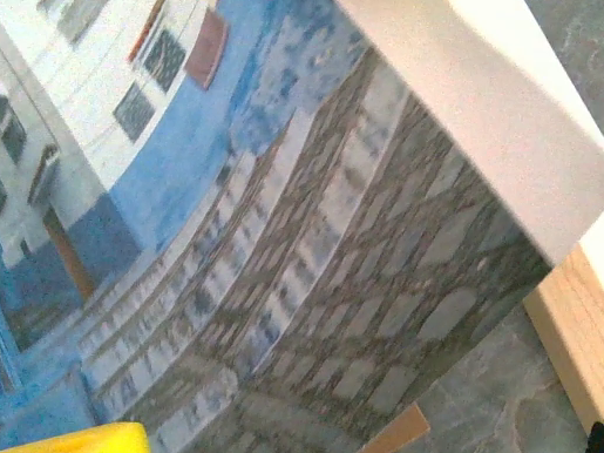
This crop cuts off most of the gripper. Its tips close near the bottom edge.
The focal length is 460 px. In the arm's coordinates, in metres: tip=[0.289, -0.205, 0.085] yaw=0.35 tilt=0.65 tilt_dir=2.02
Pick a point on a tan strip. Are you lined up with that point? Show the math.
Tan strip: pixel (409, 425)
Spot straight below the gripper: (384, 411)
Offset right in the picture ≈ 0.009 m
Offset up in the picture ≈ -0.005 m
Picture right, in the arm's axes = (cos(yaw), sin(yaw)) = (cos(0.35), sin(0.35)) = (0.939, 0.343)
Picture up, in the arm's axes = (-sin(yaw), cos(yaw)) = (-0.343, 0.939)
Move = offset right × picture right + offset up × picture up = 0.009 × (0.939, 0.343) + (-0.005) × (-0.343, 0.939) = (0.010, -0.002) m
Target = tip + move = (0.289, -0.205) + (0.010, -0.002) = (0.299, -0.207) m
Distance to move = √(0.010² + (-0.002)²) = 0.010 m
Lined up (within 0.02 m)? 0.010 < 0.02, so yes
